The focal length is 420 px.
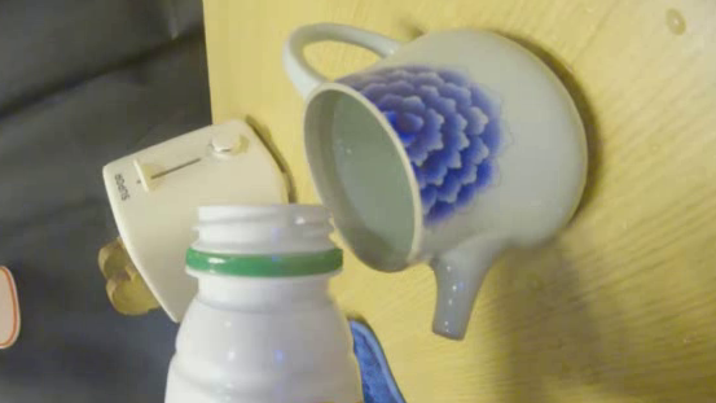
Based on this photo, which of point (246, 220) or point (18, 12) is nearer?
point (246, 220)

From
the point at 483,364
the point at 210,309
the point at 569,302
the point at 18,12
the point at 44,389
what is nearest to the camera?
the point at 210,309

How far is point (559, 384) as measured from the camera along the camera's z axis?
0.171 m

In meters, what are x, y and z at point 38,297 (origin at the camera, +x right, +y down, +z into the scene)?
(-0.431, 0.137, 0.425)

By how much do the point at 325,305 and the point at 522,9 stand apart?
0.137 metres

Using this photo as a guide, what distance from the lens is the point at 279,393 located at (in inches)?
3.06

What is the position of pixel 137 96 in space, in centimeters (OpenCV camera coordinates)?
(-36.9, -22.6, 63.5)

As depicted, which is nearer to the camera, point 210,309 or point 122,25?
point 210,309

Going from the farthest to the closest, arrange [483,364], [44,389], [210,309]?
[44,389] > [483,364] > [210,309]

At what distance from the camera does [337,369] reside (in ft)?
0.293

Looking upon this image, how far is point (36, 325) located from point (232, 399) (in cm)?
52.2

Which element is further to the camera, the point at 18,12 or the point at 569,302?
the point at 18,12

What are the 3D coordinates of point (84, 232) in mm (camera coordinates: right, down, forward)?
(-392, 40, 504)

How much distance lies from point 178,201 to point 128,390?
28.2 cm

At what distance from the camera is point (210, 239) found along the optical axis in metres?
0.088

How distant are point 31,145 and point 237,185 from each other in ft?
1.703

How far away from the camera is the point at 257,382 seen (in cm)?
7.8

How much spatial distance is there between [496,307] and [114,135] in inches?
25.53

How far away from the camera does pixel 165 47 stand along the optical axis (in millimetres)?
660

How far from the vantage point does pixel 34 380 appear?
1.142 feet

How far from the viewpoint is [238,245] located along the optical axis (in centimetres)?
8.6

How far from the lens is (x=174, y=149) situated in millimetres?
344

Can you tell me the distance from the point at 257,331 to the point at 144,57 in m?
0.750
